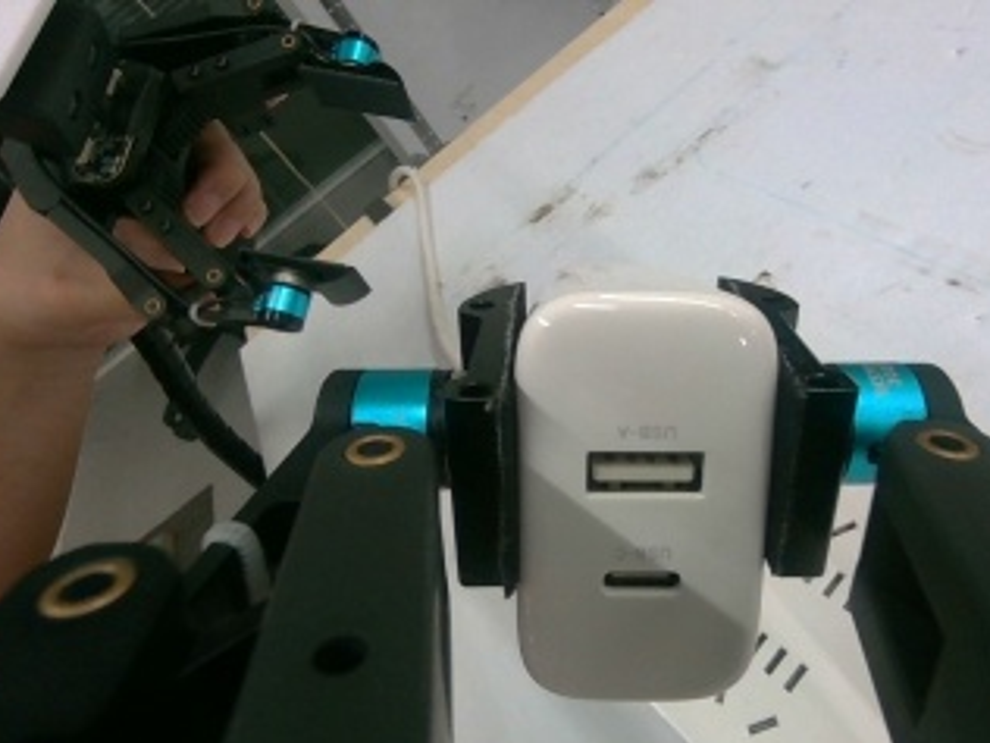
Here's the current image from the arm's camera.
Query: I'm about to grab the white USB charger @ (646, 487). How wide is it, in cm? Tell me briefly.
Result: The width across the white USB charger @ (646, 487) works out to 3.1 cm.
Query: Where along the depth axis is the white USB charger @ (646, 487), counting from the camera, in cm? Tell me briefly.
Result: The z-distance from the camera to the white USB charger @ (646, 487) is 8.8 cm.
